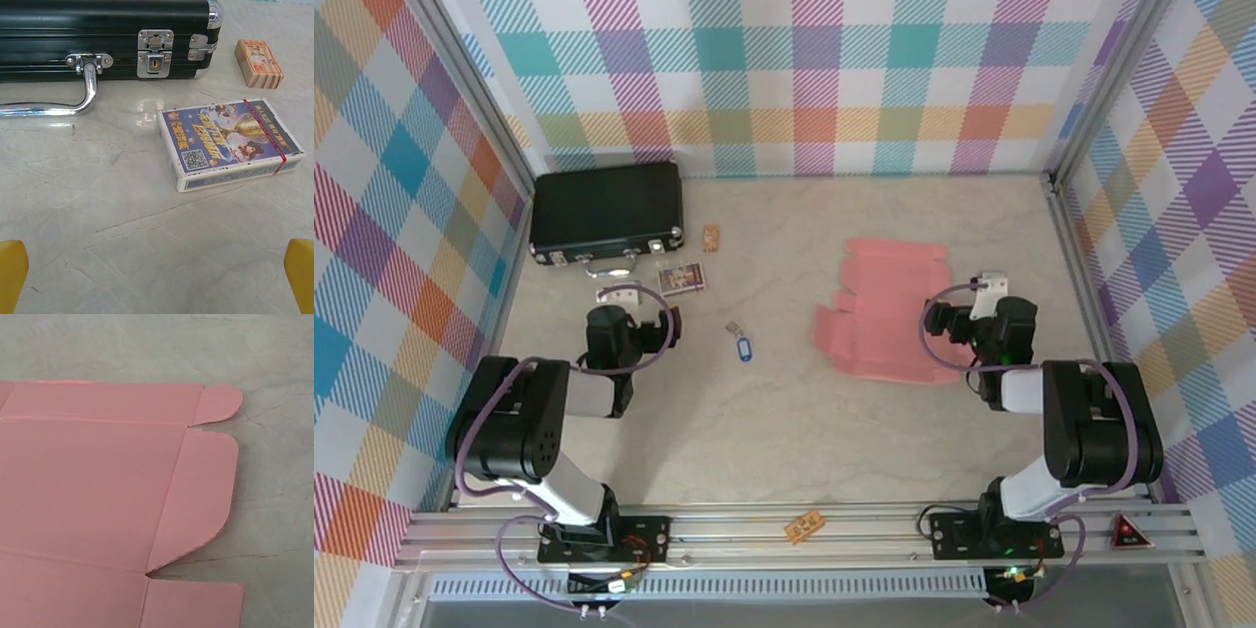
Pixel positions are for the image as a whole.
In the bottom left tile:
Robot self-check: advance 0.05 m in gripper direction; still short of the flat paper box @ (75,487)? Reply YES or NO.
YES
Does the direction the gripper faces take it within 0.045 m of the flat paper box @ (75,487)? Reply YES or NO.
NO
